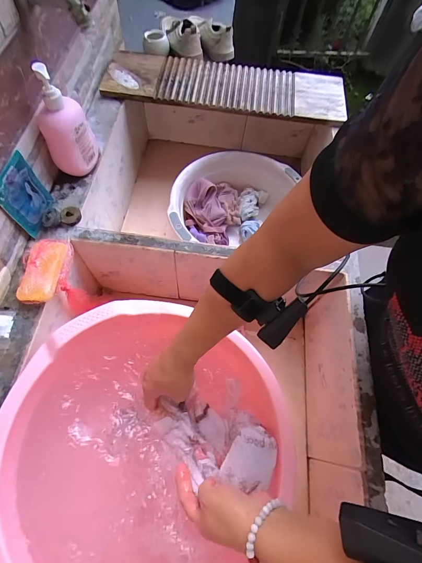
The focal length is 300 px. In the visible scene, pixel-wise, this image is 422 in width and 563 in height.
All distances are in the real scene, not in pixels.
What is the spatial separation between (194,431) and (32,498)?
22.0 centimetres

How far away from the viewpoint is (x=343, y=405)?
1.537 feet

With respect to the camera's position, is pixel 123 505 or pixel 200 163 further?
pixel 200 163

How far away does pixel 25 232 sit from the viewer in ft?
1.689

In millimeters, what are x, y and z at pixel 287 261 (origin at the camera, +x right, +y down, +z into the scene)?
(79, -20, 313)

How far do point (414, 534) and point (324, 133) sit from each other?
2.622 feet

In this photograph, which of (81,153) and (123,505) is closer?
(123,505)

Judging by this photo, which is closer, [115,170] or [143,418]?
[143,418]

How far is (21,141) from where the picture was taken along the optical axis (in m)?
0.487

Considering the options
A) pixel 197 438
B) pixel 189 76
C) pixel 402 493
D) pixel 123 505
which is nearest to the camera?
pixel 123 505

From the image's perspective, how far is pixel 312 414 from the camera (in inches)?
22.92

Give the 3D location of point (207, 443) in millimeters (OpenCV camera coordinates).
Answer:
(-5, 236, 441)

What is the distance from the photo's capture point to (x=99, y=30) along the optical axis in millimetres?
697

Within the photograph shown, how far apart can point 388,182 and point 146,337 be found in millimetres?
403

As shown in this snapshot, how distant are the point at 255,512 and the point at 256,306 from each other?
0.221 m

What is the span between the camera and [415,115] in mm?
189

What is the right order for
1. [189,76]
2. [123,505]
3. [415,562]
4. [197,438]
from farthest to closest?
[189,76], [197,438], [123,505], [415,562]

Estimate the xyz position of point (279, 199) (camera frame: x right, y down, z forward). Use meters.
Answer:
(0.189, -0.228, 0.836)

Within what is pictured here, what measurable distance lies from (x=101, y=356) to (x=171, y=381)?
144 millimetres

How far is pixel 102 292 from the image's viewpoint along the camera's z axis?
70.2 cm

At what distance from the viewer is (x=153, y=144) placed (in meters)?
0.943

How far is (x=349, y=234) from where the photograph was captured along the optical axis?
25.9 centimetres

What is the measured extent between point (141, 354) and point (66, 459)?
0.171 meters
